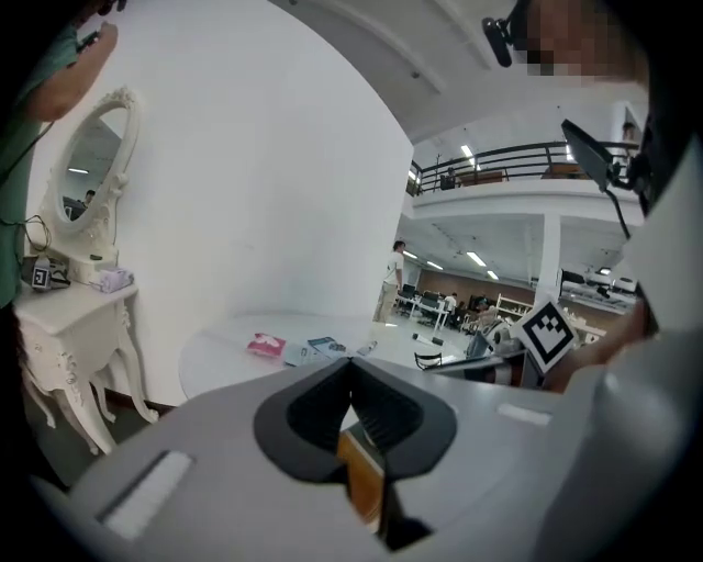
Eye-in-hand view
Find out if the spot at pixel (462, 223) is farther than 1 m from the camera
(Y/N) Y
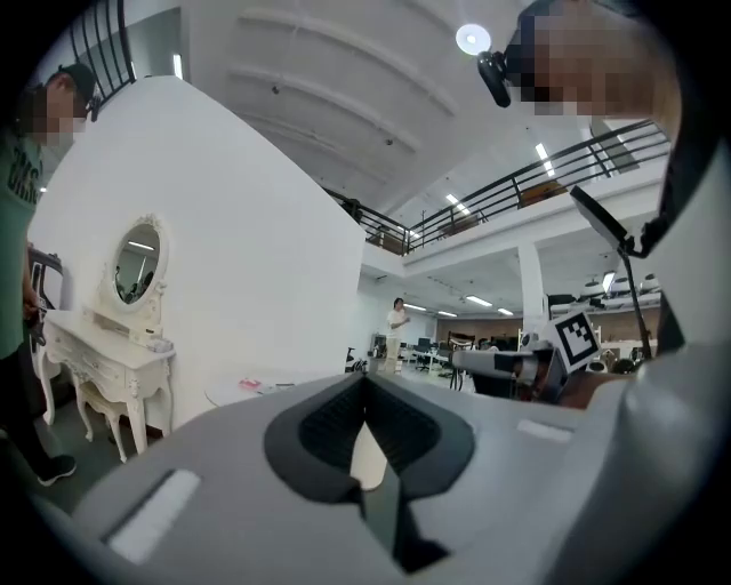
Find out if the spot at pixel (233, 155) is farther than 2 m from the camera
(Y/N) N
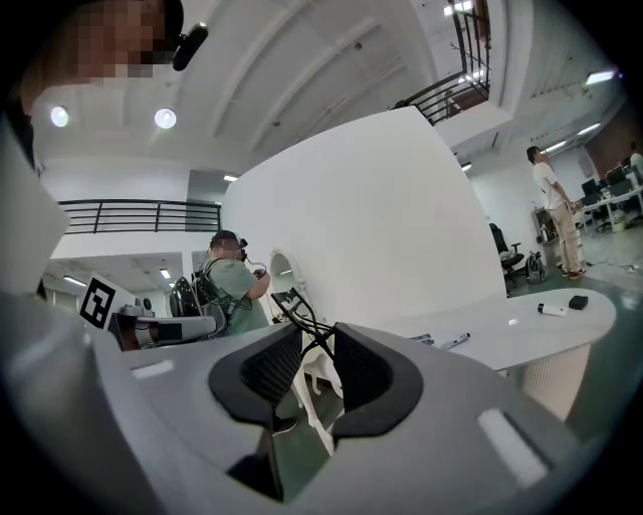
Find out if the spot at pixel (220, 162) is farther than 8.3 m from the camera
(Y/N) N
